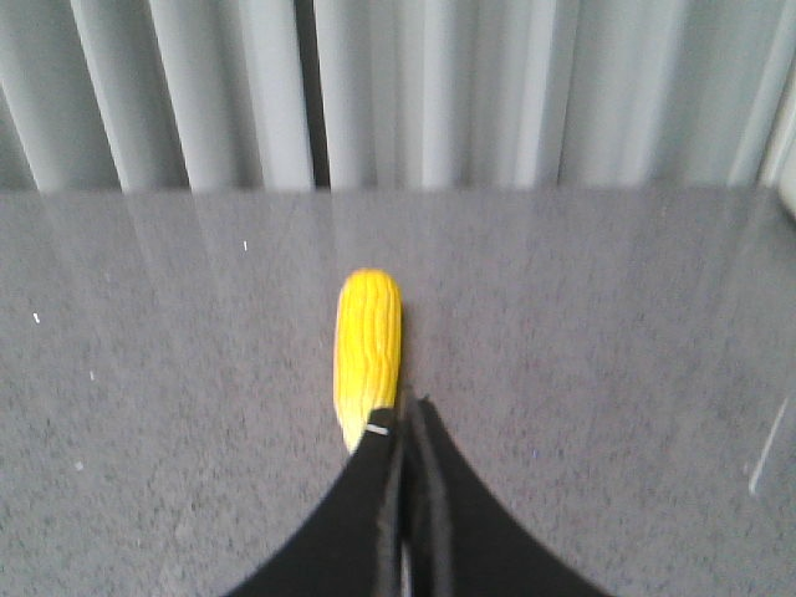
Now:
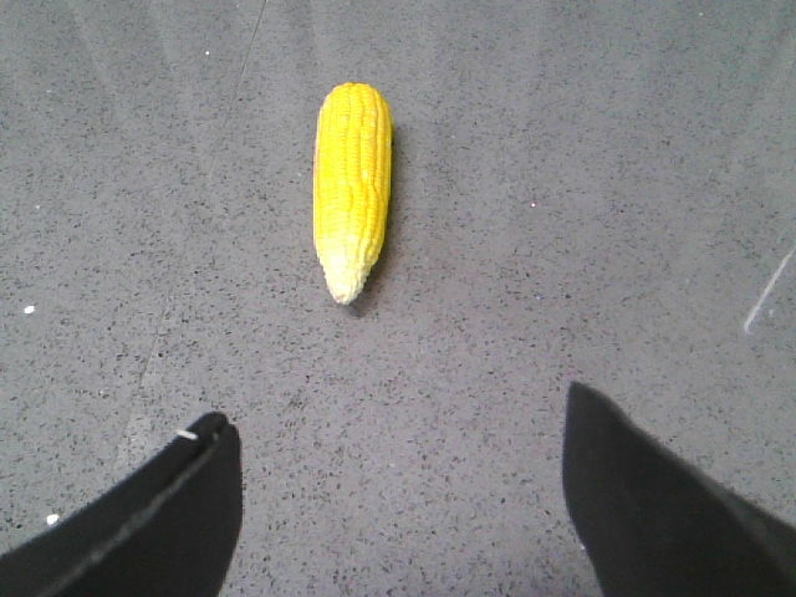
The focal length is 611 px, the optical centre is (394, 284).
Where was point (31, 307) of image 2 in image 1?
[81, 464]
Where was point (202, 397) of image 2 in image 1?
[228, 545]
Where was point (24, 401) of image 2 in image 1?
[69, 549]
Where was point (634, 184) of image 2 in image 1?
[615, 353]
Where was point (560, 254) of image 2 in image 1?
[552, 414]
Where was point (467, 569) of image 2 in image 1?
out of view
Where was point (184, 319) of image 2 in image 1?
[216, 474]
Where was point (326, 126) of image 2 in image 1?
[345, 304]
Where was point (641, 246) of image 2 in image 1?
[624, 408]
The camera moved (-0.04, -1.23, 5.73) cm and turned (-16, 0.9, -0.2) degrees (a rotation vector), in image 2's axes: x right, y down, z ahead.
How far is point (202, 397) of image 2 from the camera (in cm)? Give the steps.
Same point in image 1: (228, 545)
Lens distortion: small
Without the rotation = (228, 545) rotated by (16, -0.9, 0.2) degrees = (230, 361)
Shift in y = 361 − 397 = -36 px
Pixels from centre = 361 − 284 = 77 px
Depth = (focal length × move down − pixels from centre × move ahead) / shift = (611 × (-1.23) − 77 × 5.73) / (-36) = (-751.53 − 441.21) / (-36) = -1192.74 / (-36) = 33.1 cm
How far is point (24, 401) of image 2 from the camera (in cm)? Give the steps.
Same point in image 1: (69, 549)
Lens distortion: small
Without the rotation = (69, 549) rotated by (16, -0.9, 0.2) degrees = (81, 364)
Shift in x = 81 − 24 = 57 px
Pixels from centre = 81 − 394 = -313 px
Depth = (focal length × move right − pixels from centre × move ahead) / shift = (611 × (-0.04) − (-313) × 5.73) / 57 = (-24.44 − (-1793.49)) / 57 = 1769.05 / 57 = 31.0 cm
